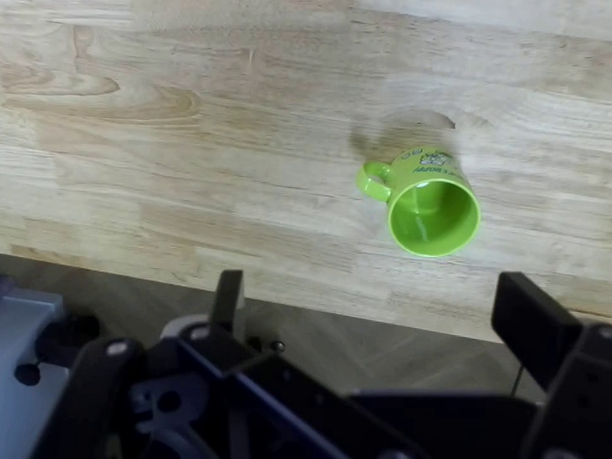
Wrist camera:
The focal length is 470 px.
1. Camera-to-mug at column 434, row 213 range, in mm? Roughly is fine.
532
2. the depth at point column 185, row 182, in mm? Roughly is fine.
570
3. how about point column 547, row 84, is it farther than 300 millimetres from the camera
yes
4. What is the Euclidean distance between the mug at column 434, row 213 and point column 408, row 318, in mm? Roughly is fine.
169
5. Tell me how far it is between point column 224, row 292 and point column 189, row 201. Report lengths in mm. Roughly is fine.
466
6. Would you say point column 224, row 292 or point column 79, row 204 is farther from the camera?
point column 79, row 204
